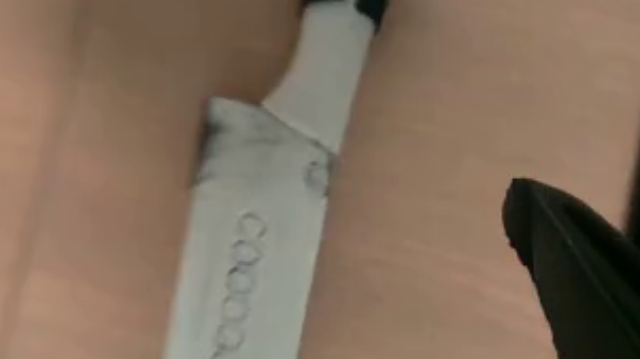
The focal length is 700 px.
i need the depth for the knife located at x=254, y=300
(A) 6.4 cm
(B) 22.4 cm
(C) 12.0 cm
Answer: B
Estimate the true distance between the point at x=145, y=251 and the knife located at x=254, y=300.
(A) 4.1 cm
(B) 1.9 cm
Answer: A
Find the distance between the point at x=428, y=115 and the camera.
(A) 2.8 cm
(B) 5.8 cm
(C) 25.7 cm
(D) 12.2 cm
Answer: C
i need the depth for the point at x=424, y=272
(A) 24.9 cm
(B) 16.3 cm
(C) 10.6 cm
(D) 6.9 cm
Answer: A
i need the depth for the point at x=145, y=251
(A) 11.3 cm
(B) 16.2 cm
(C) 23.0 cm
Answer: C
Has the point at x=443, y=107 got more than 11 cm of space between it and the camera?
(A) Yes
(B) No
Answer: A
